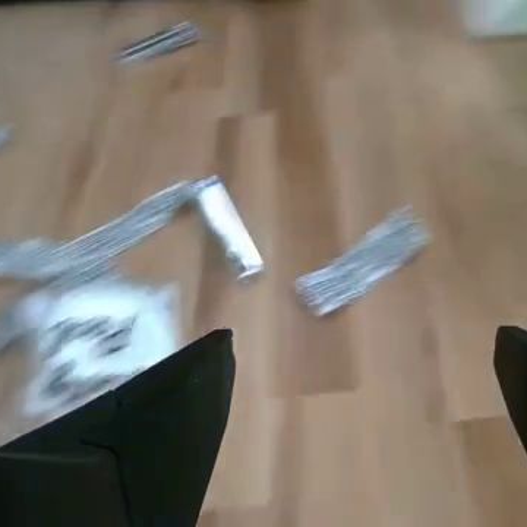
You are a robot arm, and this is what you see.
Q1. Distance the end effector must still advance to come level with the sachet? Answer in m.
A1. 0.17 meters

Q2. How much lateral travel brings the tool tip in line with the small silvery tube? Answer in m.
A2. 0.07 meters to the left

